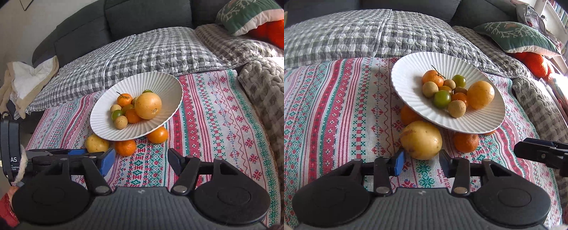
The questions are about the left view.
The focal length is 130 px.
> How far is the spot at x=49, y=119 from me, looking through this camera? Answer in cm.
46.9 centimetres
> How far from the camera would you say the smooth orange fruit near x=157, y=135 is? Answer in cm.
22.1 centimetres
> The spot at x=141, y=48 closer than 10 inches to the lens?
no
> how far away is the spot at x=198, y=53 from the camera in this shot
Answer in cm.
30.4 centimetres
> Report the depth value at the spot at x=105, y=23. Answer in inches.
28.8 inches
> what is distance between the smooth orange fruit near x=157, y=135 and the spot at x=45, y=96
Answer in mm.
665 millimetres
